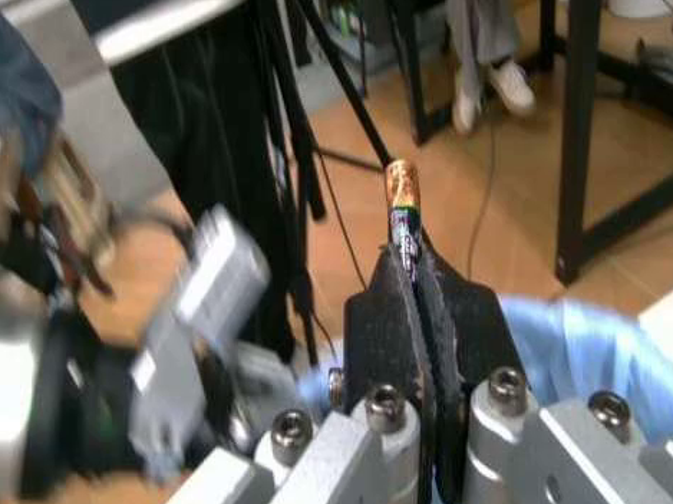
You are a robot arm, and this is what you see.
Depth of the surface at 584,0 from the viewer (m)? ~0.99 m
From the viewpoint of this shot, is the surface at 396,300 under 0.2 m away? Yes
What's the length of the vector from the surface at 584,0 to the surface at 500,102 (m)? ~1.18 m
